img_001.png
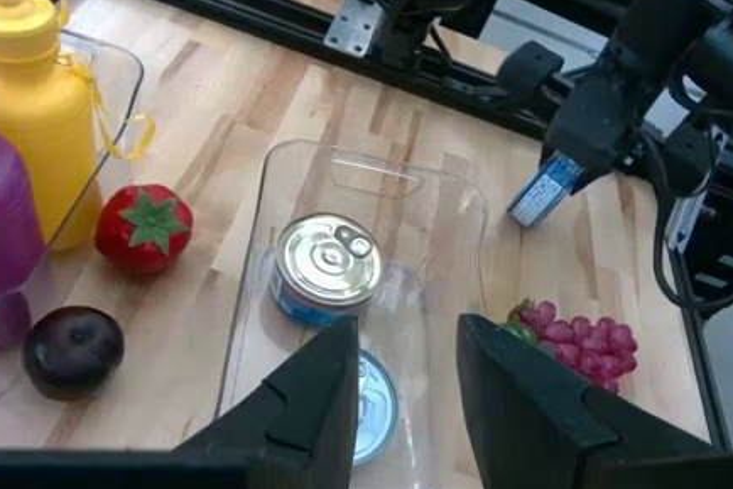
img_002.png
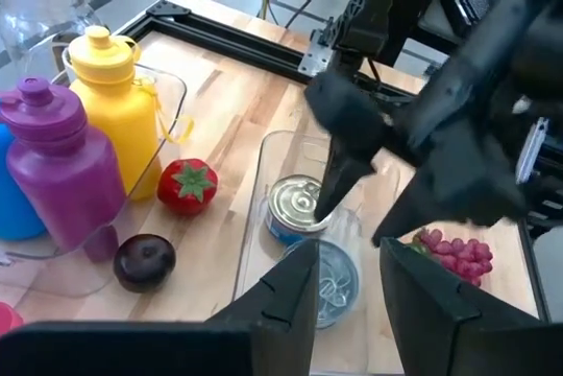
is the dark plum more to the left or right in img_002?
left

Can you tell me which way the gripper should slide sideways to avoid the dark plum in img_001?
right

